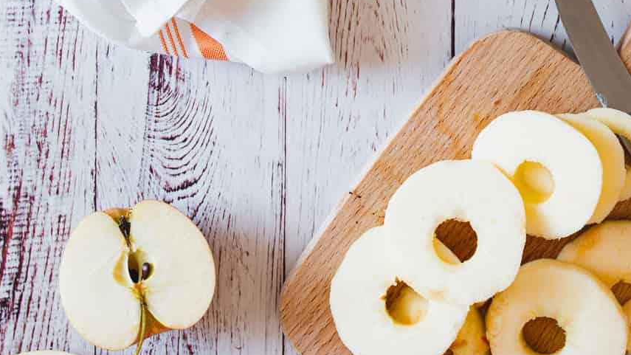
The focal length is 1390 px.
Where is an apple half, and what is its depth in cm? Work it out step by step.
Pixel: (135, 276)
Edge pixels: (67, 316), (202, 236)
Apparent size = √((202 - 67)² + (316 - 236)²) = 157 px
Actual size ≈ 7.8 cm
Depth = focal length · actual size / apparent size = 1390 · 7.8 / 157 = 69.1 cm
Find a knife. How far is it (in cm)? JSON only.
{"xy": [617, 83], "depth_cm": 69.0}
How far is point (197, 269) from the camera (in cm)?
69.1
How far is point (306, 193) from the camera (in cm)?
70.9
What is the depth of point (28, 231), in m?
0.71
